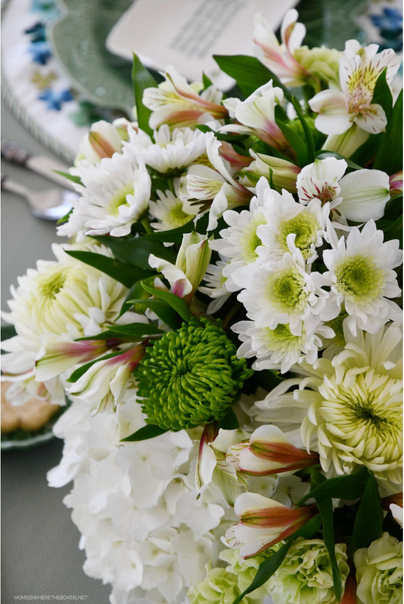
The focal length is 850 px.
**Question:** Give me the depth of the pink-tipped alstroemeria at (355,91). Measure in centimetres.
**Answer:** Maybe 48.4 cm.

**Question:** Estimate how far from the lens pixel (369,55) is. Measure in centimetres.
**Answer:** It's roughly 48.3 cm from the lens.

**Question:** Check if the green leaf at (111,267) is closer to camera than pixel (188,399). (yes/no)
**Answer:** No.

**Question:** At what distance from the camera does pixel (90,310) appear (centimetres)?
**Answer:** Roughly 51.9 cm from the viewpoint.

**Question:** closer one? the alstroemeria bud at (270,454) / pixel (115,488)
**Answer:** The alstroemeria bud at (270,454) sits closer.

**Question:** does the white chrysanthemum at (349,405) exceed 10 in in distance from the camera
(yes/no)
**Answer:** Yes.

